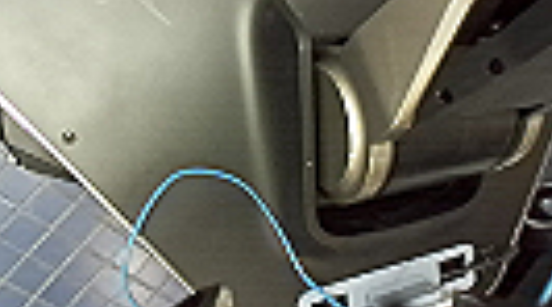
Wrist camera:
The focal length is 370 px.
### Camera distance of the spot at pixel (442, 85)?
9.0in

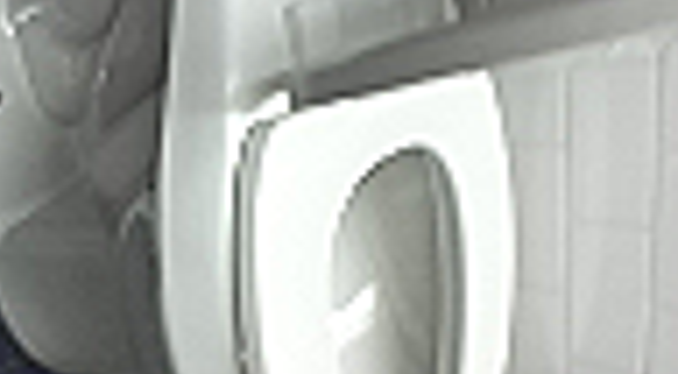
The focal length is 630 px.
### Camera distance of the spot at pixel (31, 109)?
26.0in

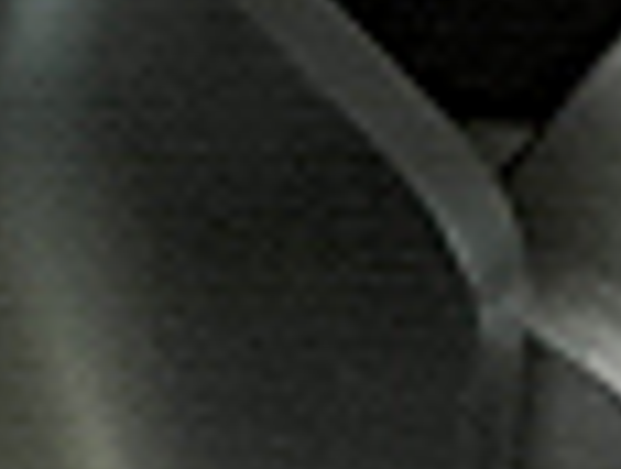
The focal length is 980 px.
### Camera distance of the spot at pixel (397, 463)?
5.4in

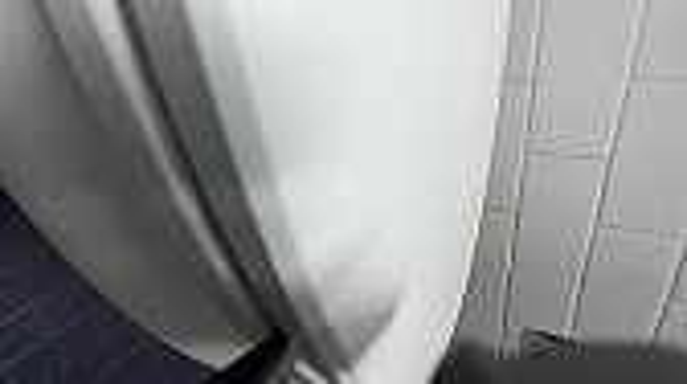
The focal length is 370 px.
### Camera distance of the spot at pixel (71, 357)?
19.0in

